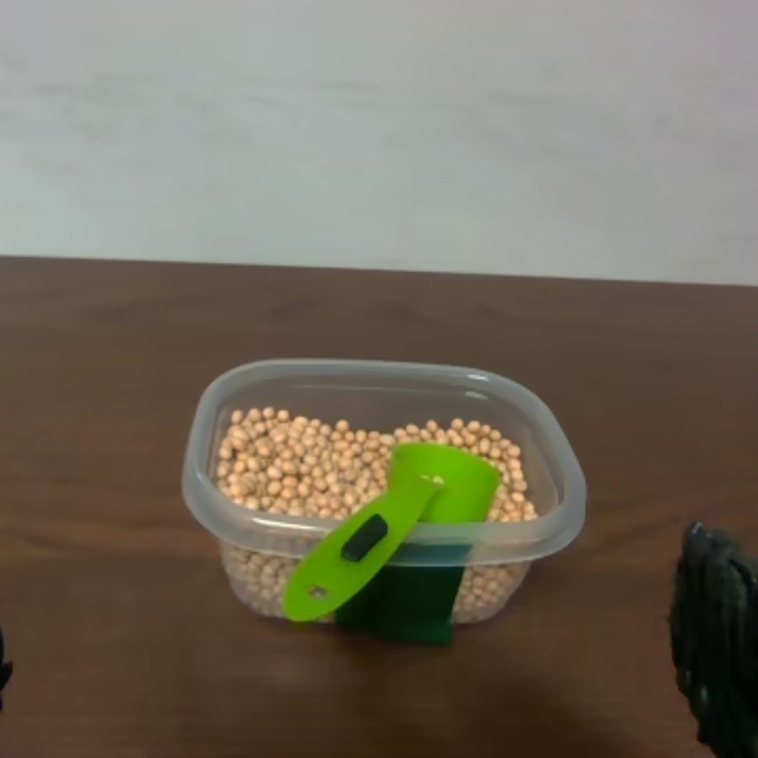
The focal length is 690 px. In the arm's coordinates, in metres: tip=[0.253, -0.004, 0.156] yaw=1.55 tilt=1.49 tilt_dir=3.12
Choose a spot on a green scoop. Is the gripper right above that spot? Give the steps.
Green scoop: pixel (377, 535)
Where the gripper would land: below the image
Offset right in the image ≈ 0.028 m
Offset up in the image ≈ 0.106 m
Image right, in the arm's axes = (cos(yaw), sin(yaw)) = (cos(1.55), sin(1.55)) = (0.021, 1.000)
Image up, in the arm's axes = (-sin(yaw), cos(yaw)) = (-1.000, 0.021)
Move = offset right · image right + offset up · image up = 0.028 · (0.021, 1.000) + 0.106 · (-1.000, 0.021) = (-0.105, 0.030) m
Target = tip + move = (0.253, -0.004) + (-0.105, 0.030) = (0.148, 0.026) m
Length of the move = √((-0.105)² + 0.030²) = 0.109 m
Lined up (within 0.02 m)? 0.109 ≥ 0.02, so no
